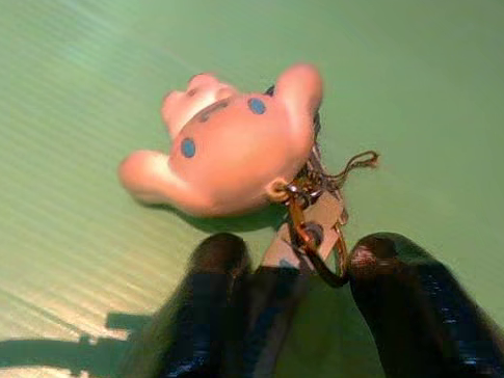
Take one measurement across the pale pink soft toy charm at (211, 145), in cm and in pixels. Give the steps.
Actual size ~ 4.9 cm
Endpoints: (133, 153), (314, 135)
Apparent size = sqrt((314 - 133)**2 + (153 - 135)**2) = 182 px
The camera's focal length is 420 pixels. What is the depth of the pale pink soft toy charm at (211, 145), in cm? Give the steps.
Depth = focal length * actual size / apparent size = 420 * 4.9 / 182 = 11.3 cm
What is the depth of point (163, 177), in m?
0.11
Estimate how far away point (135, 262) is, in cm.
11.0
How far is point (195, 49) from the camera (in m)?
0.14
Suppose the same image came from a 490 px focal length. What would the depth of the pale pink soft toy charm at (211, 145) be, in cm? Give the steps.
Depth = focal length * actual size / apparent size = 490 * 4.9 / 182 = 13.2 cm
